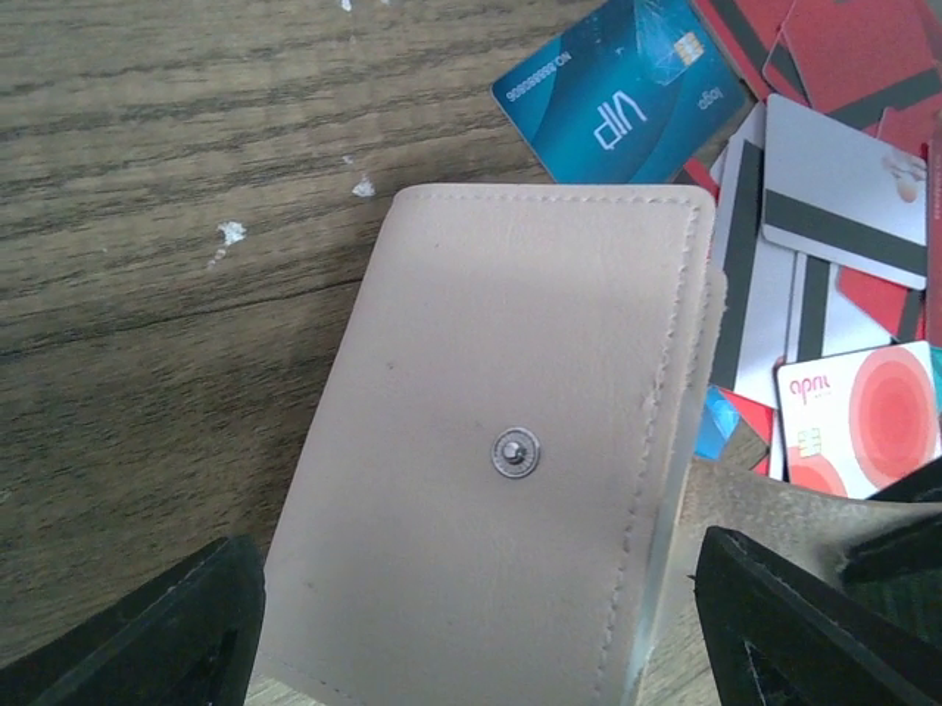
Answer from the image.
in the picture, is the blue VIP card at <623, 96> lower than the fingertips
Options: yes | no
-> no
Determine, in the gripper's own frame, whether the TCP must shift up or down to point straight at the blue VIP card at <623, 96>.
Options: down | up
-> up
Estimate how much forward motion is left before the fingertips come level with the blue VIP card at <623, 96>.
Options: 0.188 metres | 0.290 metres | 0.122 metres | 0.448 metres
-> 0.122 metres
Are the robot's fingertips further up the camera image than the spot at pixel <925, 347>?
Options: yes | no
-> no
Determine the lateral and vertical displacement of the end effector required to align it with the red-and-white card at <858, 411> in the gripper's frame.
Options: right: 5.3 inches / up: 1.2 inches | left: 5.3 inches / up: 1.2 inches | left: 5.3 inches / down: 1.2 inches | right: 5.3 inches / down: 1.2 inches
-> right: 5.3 inches / down: 1.2 inches
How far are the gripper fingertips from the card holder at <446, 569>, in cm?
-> 0.7 centimetres
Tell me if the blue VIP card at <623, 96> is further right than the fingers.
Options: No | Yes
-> Yes
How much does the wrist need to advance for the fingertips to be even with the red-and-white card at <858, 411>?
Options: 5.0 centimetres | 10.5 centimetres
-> 10.5 centimetres
